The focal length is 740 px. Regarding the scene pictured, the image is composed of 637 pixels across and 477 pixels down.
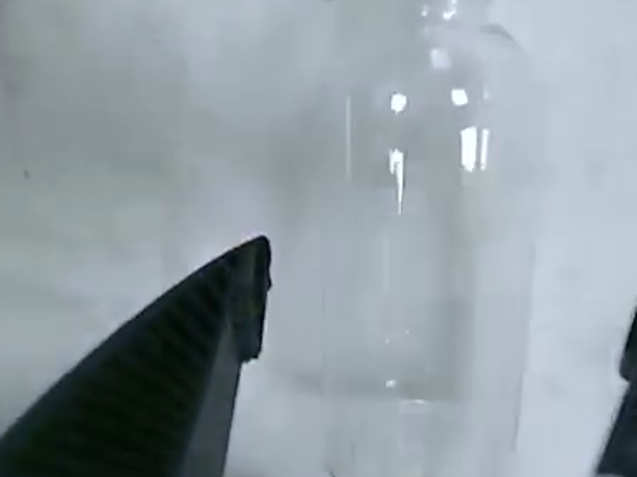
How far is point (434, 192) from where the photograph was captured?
6.71 inches

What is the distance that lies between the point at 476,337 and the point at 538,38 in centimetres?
7.1

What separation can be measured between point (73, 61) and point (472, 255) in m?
0.101

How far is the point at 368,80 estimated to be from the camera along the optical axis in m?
0.163

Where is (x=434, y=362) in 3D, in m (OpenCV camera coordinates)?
(0.028, 0.030, 0.183)

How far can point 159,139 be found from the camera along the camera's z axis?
0.169 metres

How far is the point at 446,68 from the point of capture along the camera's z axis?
0.162m

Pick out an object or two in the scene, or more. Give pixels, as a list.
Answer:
- uncapped clear bottle [433, 271]

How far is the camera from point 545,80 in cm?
16.2

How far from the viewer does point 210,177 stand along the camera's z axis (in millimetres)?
171

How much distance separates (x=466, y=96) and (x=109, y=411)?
10.4 centimetres

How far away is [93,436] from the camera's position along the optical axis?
93 mm

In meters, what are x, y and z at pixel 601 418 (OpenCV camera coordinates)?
(0.070, 0.044, 0.187)

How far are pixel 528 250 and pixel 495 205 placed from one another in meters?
0.014

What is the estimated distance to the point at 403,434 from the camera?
0.619 ft
